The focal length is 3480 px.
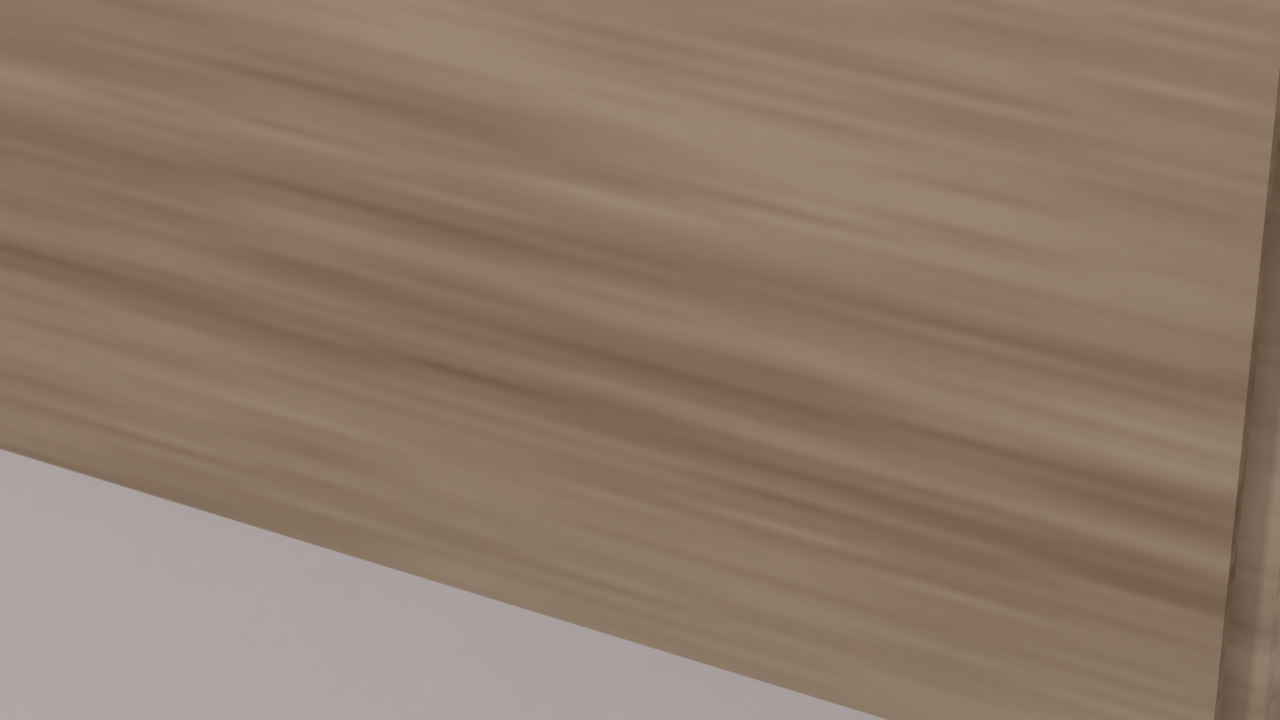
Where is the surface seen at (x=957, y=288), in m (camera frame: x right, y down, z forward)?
(0.051, -0.012, 0.560)

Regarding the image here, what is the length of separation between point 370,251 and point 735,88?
0.284 feet

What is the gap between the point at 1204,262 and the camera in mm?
536

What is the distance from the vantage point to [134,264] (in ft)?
2.120

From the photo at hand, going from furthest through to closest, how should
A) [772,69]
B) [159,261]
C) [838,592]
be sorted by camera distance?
1. [159,261]
2. [838,592]
3. [772,69]

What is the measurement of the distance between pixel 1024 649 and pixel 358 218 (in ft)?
0.457

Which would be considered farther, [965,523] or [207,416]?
[207,416]

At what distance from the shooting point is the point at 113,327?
2.154ft

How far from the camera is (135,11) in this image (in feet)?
2.026

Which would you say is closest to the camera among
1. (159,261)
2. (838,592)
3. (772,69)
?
(772,69)

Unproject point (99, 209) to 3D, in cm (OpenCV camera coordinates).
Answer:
(-10.0, -2.8, 64.4)

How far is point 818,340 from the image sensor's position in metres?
0.579

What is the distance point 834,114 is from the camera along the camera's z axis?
1.826 ft

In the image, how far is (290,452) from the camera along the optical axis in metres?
0.649

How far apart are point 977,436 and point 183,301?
16.0 cm

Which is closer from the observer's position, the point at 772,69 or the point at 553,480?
the point at 772,69

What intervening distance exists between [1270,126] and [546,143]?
0.423ft

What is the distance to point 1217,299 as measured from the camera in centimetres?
53.8

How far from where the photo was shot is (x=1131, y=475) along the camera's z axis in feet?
1.840

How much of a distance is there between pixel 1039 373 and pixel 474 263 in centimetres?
10.6

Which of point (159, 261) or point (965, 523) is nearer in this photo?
point (965, 523)

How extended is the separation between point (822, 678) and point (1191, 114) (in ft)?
0.449

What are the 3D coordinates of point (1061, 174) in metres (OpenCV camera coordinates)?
(0.066, -0.029, 0.541)
